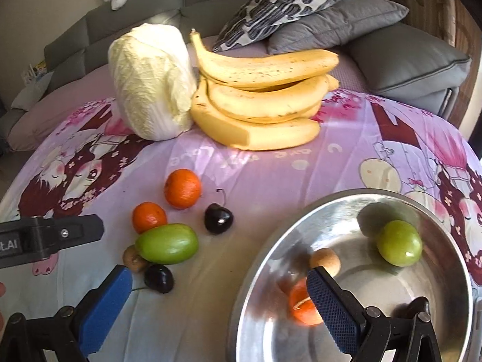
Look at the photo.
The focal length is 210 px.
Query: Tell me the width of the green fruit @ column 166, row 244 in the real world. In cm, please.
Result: About 3.4 centimeters.
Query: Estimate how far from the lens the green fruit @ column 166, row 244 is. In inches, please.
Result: About 6.7 inches.
